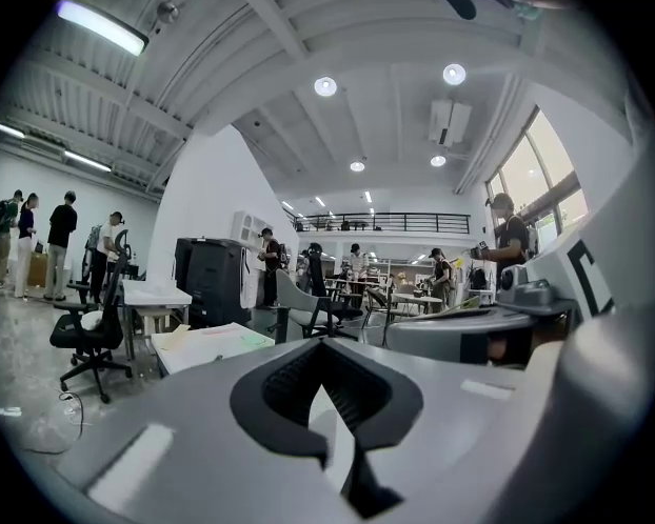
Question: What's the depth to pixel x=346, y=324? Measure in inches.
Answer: It's roughly 99.5 in from the lens.

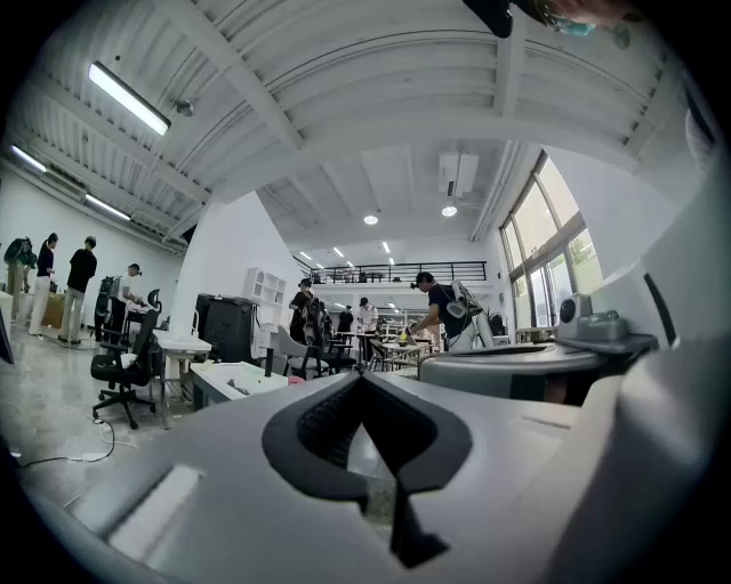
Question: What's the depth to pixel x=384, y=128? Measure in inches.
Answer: It's roughly 45.3 in from the lens.

